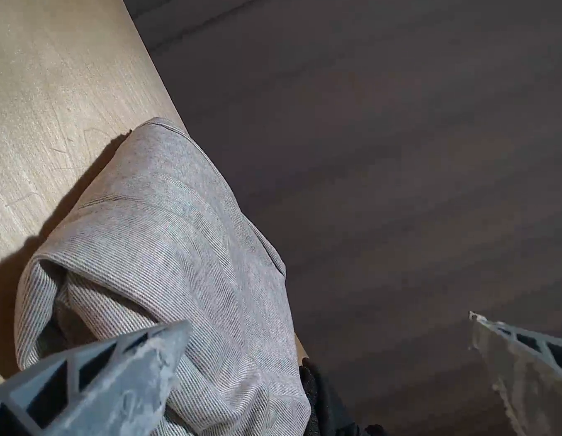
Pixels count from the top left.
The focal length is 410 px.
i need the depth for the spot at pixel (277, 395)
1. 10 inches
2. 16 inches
1
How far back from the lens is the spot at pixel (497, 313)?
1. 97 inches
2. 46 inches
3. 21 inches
2
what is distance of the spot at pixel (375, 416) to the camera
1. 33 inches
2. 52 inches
2
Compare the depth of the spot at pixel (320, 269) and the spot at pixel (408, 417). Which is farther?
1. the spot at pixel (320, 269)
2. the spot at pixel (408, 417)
2
